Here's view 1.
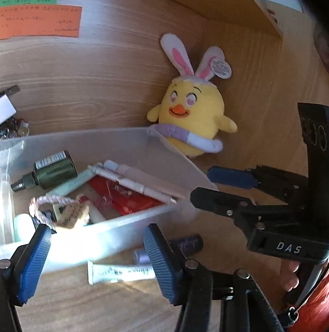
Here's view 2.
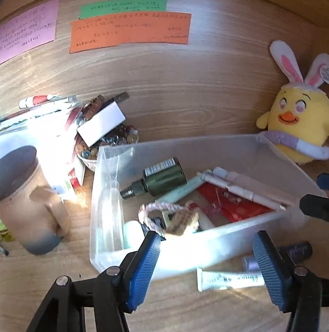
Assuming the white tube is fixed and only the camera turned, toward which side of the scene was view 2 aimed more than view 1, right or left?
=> Left.
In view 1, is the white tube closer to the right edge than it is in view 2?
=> No.
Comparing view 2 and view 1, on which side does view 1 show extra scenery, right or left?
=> Right.
